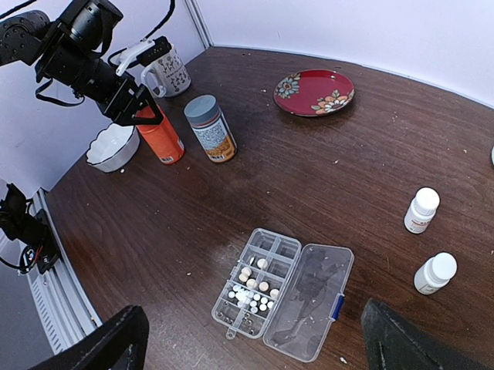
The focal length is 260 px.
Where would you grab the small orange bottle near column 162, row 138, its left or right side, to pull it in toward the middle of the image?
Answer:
Right.
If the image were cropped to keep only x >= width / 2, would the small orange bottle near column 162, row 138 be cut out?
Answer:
Yes.
